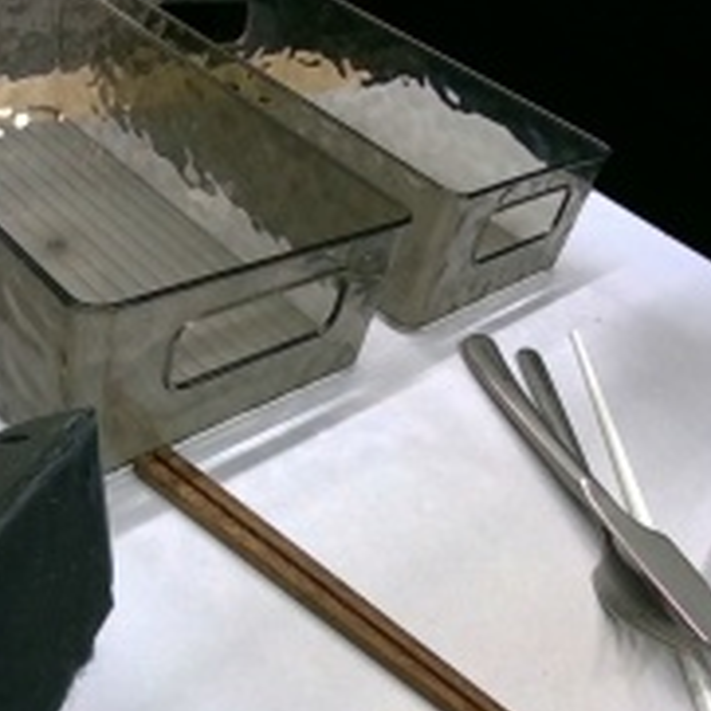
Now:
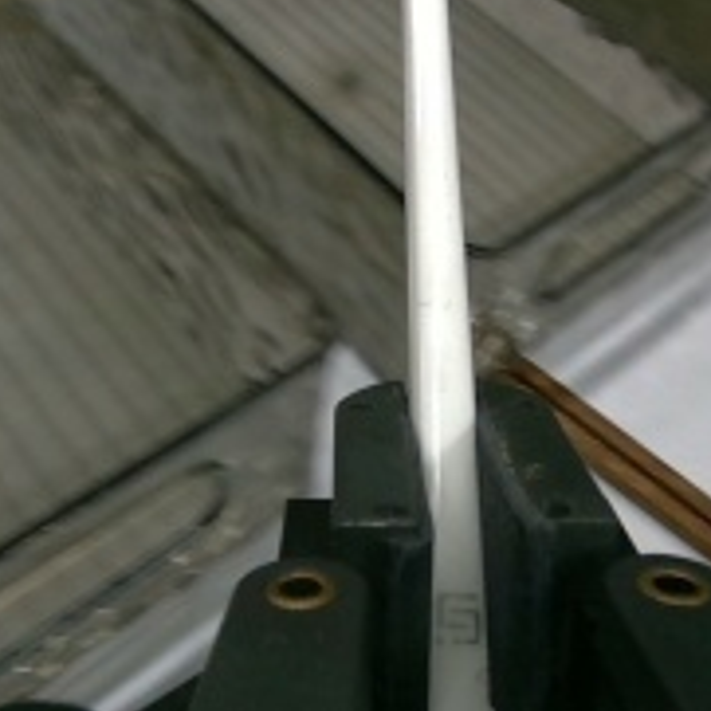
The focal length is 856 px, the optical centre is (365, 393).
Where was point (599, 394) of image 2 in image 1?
[232, 480]
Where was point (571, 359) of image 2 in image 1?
[213, 454]
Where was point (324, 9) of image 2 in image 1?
[48, 196]
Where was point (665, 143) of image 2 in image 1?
[261, 263]
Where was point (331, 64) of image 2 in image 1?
[47, 234]
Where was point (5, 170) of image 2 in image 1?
out of view
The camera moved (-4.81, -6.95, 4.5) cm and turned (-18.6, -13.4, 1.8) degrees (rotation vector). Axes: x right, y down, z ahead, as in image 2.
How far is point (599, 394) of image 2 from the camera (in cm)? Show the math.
Match in image 1: (232, 480)
Lens distortion: small
With the camera's turn undone = (232, 480) rotated by (18.6, 13.4, -1.8) degrees = (433, 199)
Shift in y = 199 - 394 = -195 px
Pixels from centre = 199 - 393 = -194 px
Depth = (focal length · move down - pixels from centre · move ahead) / shift = (856 · (-6.95) - (-194) · 4.5) / (-195) = (-5949.2 - (-873)) / (-195) = -5076.2 / (-195) = 26.0 cm
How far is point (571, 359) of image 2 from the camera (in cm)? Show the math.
Match in image 1: (213, 454)
Lens distortion: small
With the camera's turn undone = (213, 454) rotated by (18.6, 13.4, -1.8) degrees = (413, 173)
Shift in y = 173 - 359 = -186 px
Pixels from centre = 173 - 393 = -220 px
Depth = (focal length · move down - pixels from centre · move ahead) / shift = (856 · (-6.95) - (-220) · 4.5) / (-186) = (-5949.2 - (-990)) / (-186) = -4959.2 / (-186) = 26.7 cm
